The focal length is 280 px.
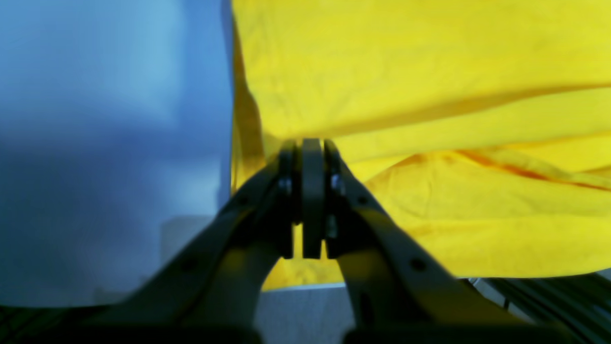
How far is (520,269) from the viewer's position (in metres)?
0.200

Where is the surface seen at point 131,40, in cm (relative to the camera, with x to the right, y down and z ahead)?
(-12.0, -9.0, 19.0)

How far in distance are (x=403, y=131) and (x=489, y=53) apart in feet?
0.245

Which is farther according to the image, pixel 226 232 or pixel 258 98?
pixel 258 98

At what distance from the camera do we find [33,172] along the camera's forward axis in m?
0.207

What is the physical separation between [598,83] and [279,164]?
225mm

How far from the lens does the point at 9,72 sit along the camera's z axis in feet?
0.644

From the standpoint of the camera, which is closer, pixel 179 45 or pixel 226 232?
pixel 226 232

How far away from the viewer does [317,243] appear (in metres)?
0.100

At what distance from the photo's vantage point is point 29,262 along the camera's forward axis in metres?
0.219

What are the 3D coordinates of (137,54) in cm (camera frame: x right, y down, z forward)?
(-11.6, -8.1, 19.1)

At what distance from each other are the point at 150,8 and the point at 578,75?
0.289 m

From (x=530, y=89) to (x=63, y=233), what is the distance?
1.166 ft

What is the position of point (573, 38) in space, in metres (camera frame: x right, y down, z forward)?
(0.174, -0.087, 0.177)

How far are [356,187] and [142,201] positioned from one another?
0.180 meters

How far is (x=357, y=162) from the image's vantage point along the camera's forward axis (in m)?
0.192

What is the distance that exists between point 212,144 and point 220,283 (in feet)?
0.488

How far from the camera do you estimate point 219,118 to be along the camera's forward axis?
0.635 ft

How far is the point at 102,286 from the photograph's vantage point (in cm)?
21.8

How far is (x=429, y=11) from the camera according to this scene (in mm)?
179
